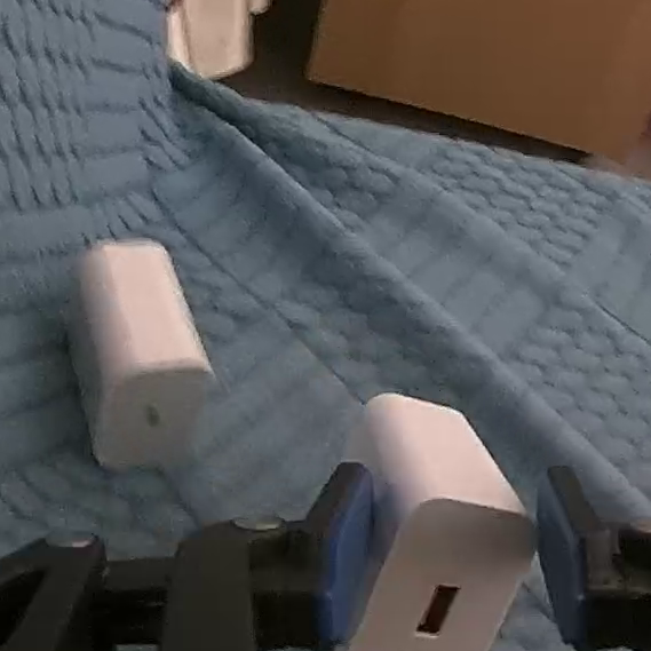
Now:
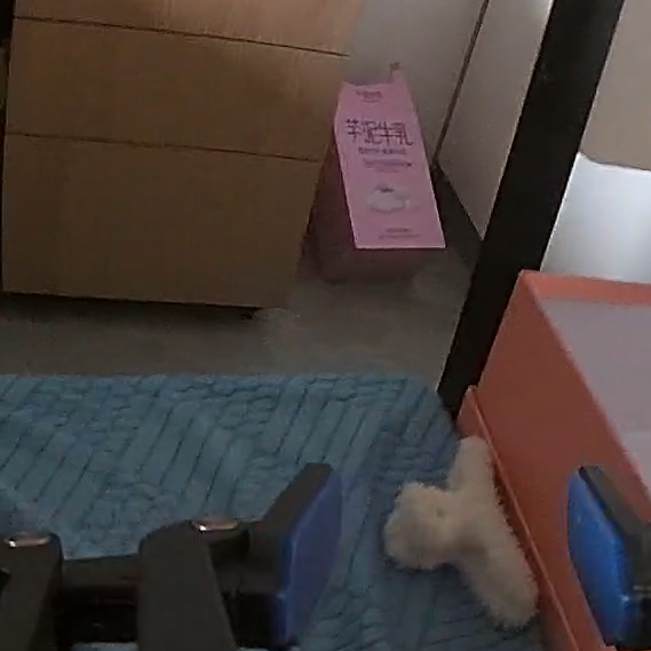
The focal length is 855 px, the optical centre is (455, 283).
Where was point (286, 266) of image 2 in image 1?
[636, 115]
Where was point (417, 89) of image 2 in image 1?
out of view
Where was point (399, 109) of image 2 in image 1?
out of view
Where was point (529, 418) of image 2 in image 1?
out of view
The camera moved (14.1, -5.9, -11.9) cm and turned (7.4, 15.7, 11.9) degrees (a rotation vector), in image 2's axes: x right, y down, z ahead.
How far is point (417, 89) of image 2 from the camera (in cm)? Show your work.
Match in image 1: out of view, so can't triangulate
Estimated depth ≈ 154.7 cm
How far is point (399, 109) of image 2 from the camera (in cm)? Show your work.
Match in image 1: out of view, so can't triangulate
Estimated depth ≈ 143.5 cm
